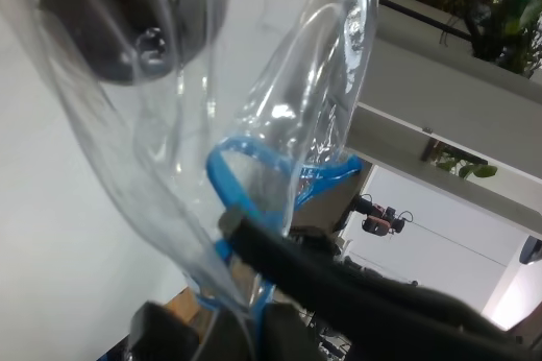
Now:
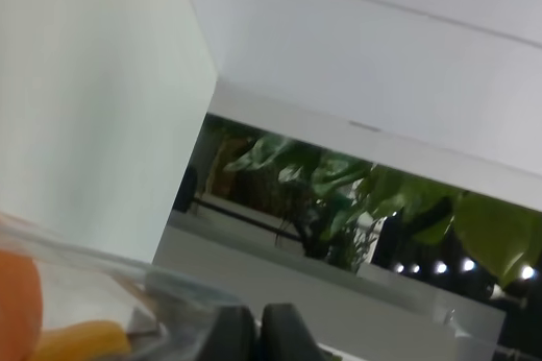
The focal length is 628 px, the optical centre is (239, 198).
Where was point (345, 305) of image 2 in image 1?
[513, 113]
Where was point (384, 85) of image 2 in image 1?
out of view
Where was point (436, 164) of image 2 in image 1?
out of view
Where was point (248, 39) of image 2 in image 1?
out of view
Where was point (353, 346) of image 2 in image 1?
[515, 158]
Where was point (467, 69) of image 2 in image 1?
out of view
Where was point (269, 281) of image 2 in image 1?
[428, 83]
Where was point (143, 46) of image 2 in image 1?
out of view
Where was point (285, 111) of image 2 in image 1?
out of view
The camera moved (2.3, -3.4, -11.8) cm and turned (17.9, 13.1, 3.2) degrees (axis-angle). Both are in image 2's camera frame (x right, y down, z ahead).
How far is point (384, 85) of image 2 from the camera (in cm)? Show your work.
In image 1: out of view, so can't triangulate
Depth ≈ 77.7 cm
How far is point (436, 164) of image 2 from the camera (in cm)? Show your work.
In image 1: out of view, so can't triangulate
Depth ≈ 109.7 cm
